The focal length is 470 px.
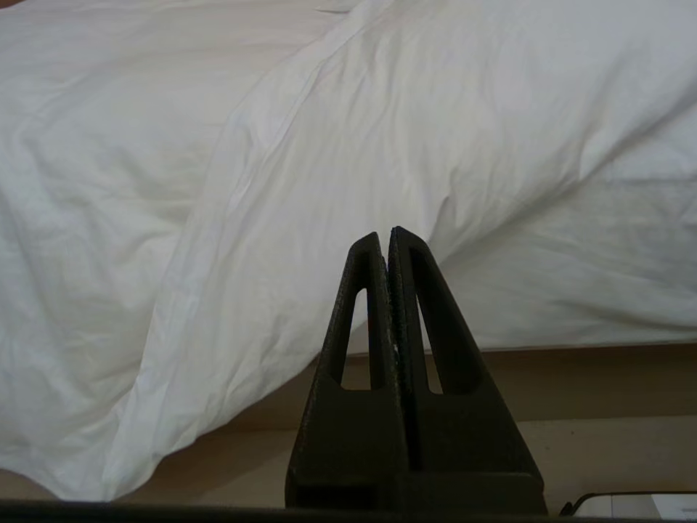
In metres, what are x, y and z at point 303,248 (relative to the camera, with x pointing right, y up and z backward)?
(-0.038, 0.012, -0.408)

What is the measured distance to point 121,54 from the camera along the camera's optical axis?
0.607 meters

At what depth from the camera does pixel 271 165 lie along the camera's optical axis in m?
0.431

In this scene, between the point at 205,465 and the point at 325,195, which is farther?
the point at 205,465

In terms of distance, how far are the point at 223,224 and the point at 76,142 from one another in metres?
0.176

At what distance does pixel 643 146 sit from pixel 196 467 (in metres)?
0.785

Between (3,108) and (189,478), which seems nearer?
(3,108)

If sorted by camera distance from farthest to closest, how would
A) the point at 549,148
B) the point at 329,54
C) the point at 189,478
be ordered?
the point at 189,478, the point at 329,54, the point at 549,148

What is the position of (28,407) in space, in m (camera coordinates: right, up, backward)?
(-0.349, -0.159, -0.508)

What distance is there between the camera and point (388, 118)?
423mm

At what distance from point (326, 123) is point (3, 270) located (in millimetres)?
355

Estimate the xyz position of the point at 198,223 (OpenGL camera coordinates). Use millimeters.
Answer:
(-140, 36, -442)

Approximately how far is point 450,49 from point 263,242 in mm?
254

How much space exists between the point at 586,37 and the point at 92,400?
0.612 m

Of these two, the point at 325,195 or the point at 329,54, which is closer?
the point at 325,195

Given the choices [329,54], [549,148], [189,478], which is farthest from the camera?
[189,478]

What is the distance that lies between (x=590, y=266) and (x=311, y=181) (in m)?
0.298

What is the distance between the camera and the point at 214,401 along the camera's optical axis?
42.4 cm

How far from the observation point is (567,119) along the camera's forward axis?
0.414 metres

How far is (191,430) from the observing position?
1.433 ft

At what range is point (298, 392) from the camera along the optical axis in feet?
2.503

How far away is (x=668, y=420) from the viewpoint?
2.654 feet

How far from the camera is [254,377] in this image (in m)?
0.426
